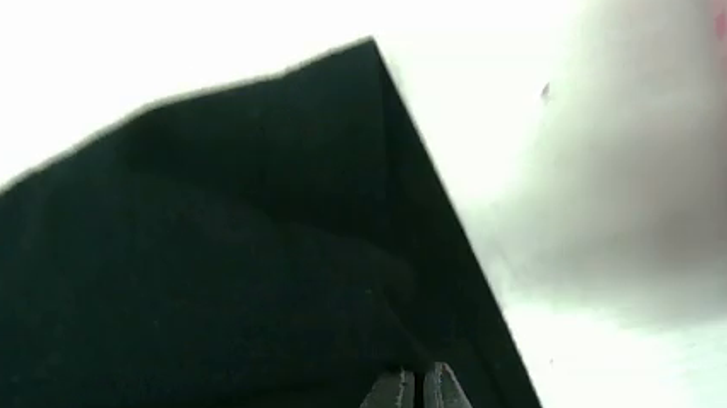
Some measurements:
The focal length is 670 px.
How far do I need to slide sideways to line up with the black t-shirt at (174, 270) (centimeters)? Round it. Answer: Left 7 centimeters.
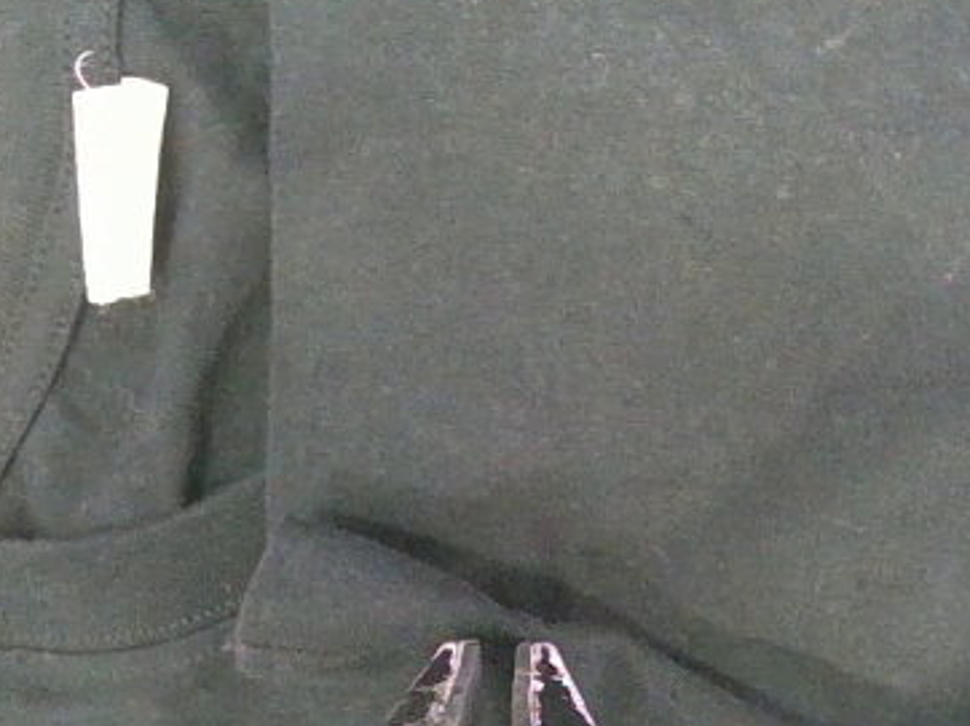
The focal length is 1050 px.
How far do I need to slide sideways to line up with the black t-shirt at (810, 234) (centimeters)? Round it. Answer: Right 5 centimeters.
